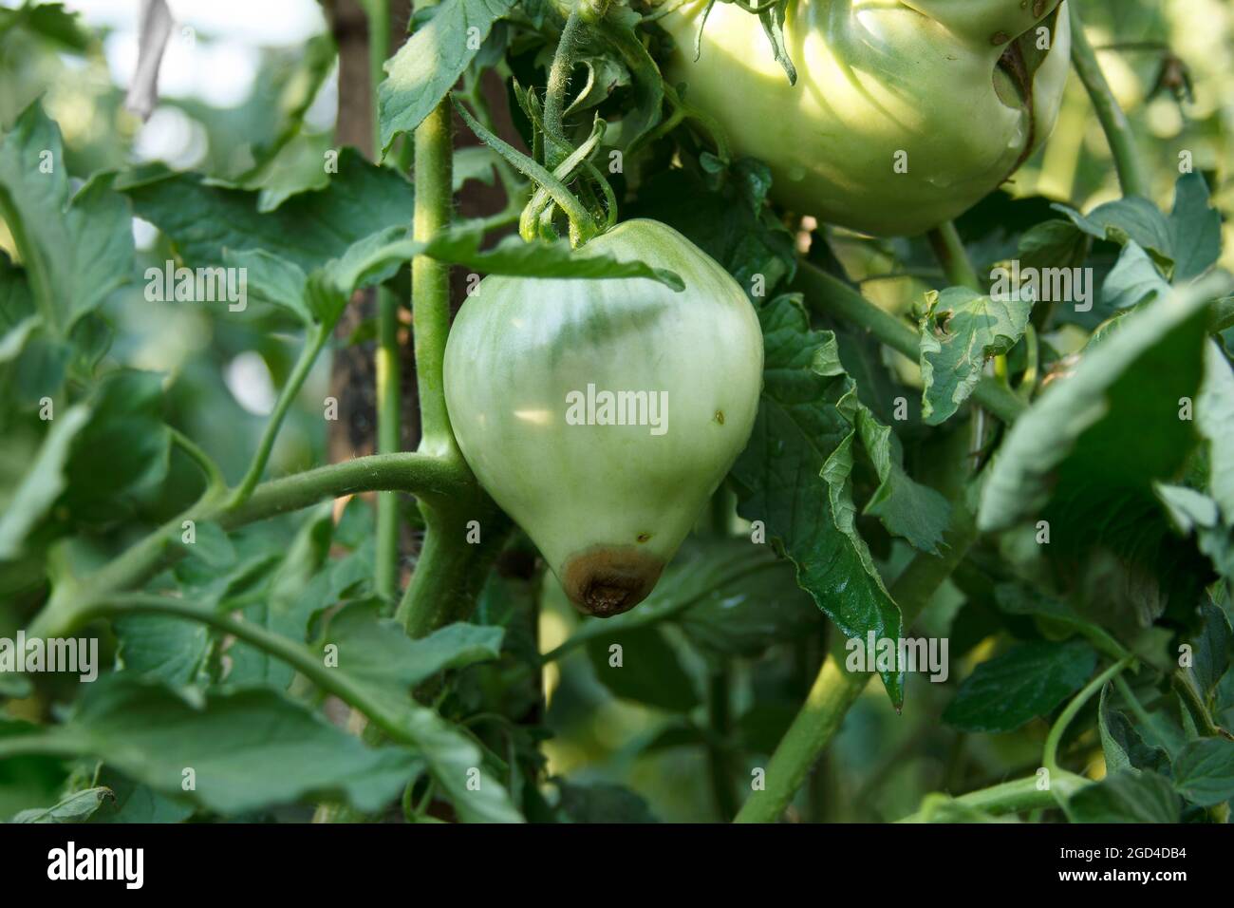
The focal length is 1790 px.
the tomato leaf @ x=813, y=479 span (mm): 105
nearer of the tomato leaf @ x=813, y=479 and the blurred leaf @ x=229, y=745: blurred leaf
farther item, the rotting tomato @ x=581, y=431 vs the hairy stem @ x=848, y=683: hairy stem
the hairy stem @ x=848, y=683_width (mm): 13
